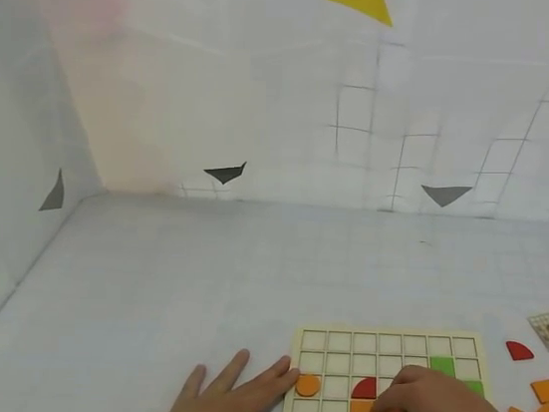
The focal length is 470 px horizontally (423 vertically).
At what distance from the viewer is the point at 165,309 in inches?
23.23

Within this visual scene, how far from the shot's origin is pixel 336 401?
0.481 metres

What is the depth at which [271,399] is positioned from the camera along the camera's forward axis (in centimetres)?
47.9

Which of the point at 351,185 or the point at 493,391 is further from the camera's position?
the point at 351,185

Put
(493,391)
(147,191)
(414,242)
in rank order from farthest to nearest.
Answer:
(147,191), (414,242), (493,391)

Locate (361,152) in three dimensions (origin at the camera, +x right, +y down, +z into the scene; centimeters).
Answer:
(11.7, -8.1, 63.4)

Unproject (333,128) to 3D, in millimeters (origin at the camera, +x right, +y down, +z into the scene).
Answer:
(76, -112, 616)

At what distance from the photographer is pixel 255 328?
55.6 centimetres

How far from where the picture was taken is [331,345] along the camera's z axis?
0.533 m

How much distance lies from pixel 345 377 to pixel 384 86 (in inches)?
14.55

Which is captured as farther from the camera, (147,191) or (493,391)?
(147,191)

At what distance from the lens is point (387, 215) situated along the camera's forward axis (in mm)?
700

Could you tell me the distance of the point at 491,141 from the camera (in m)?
0.588

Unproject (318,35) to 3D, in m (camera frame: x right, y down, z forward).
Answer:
(0.049, -0.202, 0.516)

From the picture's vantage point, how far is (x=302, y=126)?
621 millimetres

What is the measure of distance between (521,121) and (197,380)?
1.656 feet

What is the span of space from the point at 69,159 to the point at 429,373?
21.28 inches

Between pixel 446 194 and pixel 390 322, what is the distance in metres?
0.241

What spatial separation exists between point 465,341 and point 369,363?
0.120m

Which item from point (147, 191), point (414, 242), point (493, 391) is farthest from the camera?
point (147, 191)

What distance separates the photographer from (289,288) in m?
0.598

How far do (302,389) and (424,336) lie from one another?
0.158 m
